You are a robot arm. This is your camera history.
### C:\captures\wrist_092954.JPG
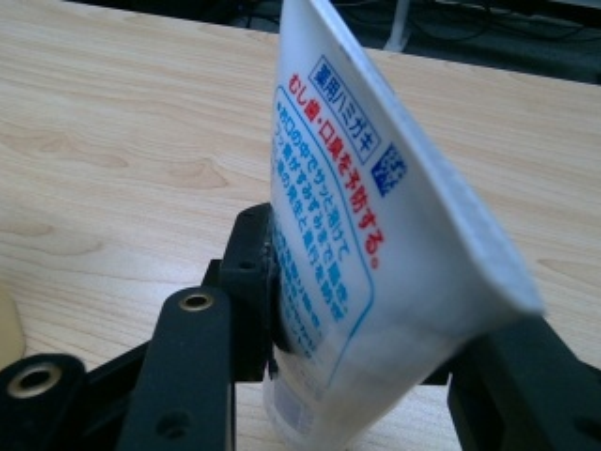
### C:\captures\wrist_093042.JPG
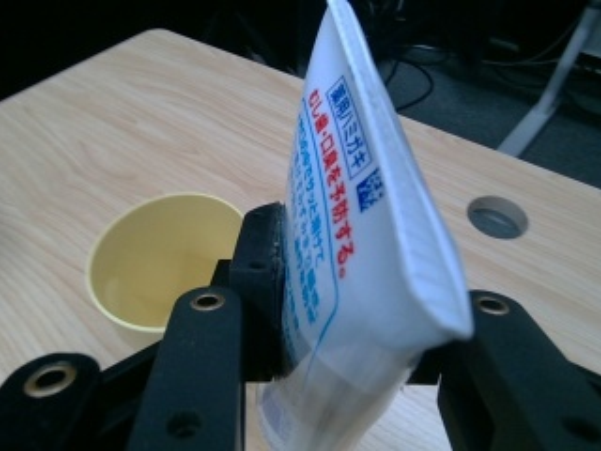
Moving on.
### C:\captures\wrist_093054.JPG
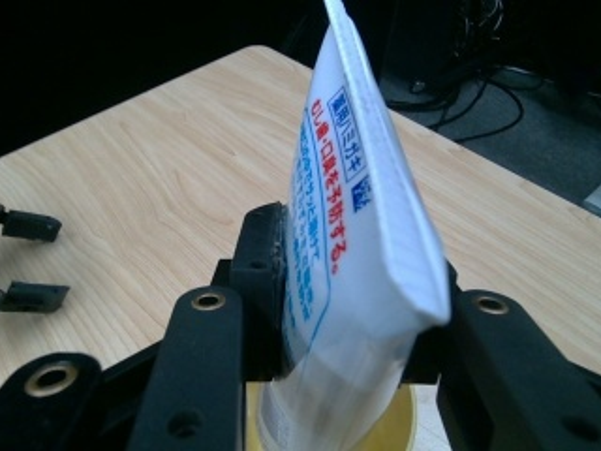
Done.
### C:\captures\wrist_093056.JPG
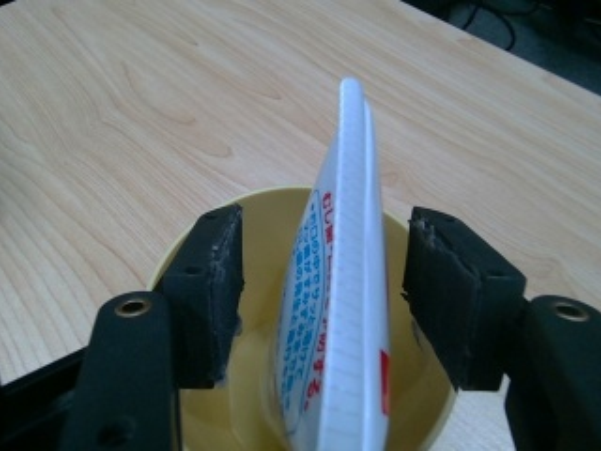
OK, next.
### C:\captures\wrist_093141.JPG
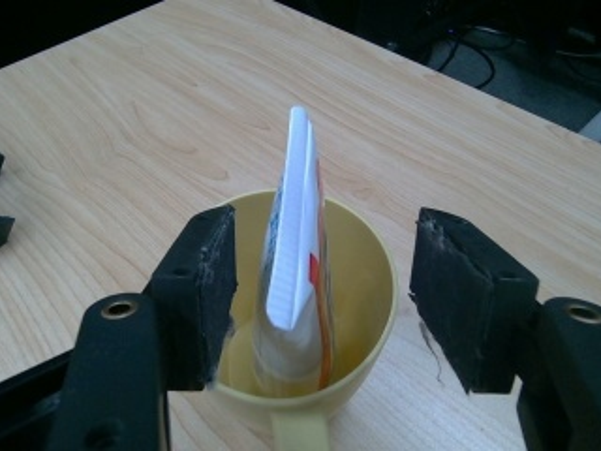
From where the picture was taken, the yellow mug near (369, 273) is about 6.7 inches away.
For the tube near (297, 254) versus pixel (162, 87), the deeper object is pixel (162, 87).
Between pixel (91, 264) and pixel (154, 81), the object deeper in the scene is pixel (154, 81).
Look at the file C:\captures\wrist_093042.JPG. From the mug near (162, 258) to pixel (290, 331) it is 7.7 inches.
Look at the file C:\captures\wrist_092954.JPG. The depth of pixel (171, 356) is 2.4 inches.
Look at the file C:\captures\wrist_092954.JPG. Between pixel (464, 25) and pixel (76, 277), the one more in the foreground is pixel (76, 277).
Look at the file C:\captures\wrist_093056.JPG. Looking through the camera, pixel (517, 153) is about 10.9 inches away.
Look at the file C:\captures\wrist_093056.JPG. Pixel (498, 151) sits 10.9 inches from the camera.
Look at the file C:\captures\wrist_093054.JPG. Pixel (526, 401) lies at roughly 2.1 inches from the camera.
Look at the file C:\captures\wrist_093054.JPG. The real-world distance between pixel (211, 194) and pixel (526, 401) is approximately 14.1 inches.
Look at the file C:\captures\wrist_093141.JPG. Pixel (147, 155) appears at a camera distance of 13.1 inches.
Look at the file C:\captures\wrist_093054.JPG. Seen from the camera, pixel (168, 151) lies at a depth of 16.9 inches.
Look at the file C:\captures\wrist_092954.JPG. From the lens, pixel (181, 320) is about 2.7 inches away.
